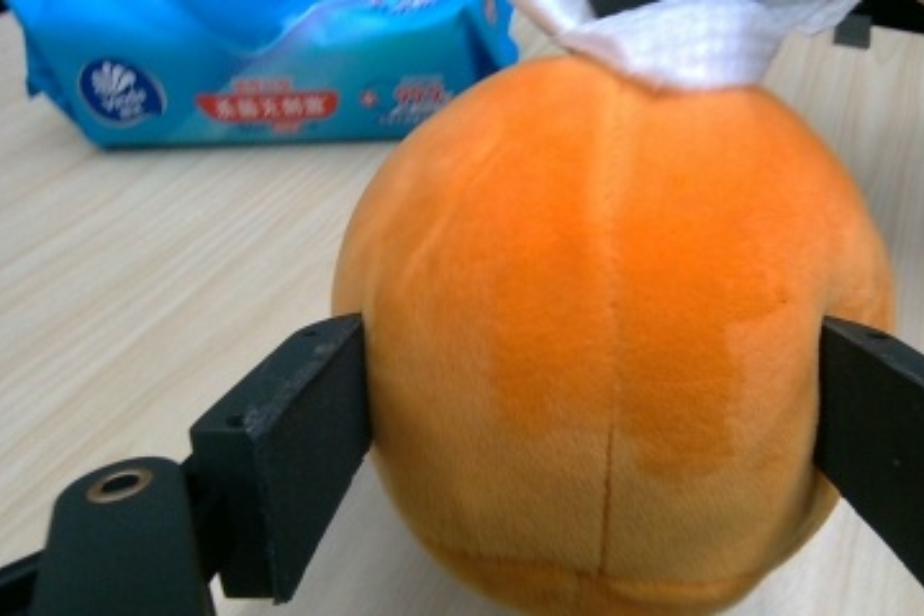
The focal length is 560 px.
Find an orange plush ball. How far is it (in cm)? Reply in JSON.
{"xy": [607, 334], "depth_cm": 7.2}
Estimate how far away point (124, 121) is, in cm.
24.7
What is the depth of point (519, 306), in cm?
7.4
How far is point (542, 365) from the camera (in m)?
0.073
